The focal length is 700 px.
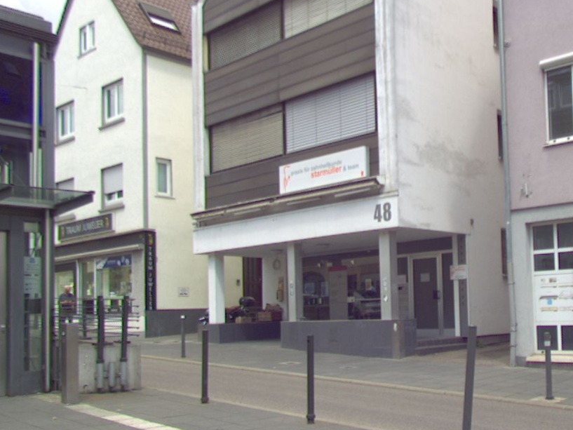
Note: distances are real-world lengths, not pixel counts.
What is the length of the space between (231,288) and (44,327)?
16.1 meters

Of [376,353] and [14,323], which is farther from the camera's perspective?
[376,353]

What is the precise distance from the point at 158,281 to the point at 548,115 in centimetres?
1461

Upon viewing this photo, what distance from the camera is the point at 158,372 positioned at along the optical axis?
14.0 meters

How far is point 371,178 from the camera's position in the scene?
51.7ft

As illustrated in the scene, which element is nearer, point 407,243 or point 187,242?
point 407,243

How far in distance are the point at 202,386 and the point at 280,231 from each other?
7.48 meters

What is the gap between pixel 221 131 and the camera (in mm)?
20937

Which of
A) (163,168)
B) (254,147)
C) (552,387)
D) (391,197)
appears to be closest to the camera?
(552,387)

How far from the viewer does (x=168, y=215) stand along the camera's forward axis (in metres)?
24.2

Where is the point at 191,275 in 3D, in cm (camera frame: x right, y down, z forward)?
(-318, 203, 2451)

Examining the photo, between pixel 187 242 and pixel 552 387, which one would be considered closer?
pixel 552 387

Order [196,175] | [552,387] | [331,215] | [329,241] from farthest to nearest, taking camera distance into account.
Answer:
[196,175], [329,241], [331,215], [552,387]

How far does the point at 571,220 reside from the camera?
41.0 ft

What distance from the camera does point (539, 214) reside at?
12.8 meters

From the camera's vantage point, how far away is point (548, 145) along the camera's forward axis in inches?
502

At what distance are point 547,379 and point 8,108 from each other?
9.17 m

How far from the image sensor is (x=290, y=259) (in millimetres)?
22188

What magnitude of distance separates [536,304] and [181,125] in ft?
50.5

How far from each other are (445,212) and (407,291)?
116 inches

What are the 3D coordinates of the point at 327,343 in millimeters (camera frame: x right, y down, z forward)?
(1003, 3006, 16758)

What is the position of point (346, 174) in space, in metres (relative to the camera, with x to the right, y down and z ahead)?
(1.45, -0.92, 16.56)

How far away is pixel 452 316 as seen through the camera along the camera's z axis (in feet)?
57.3
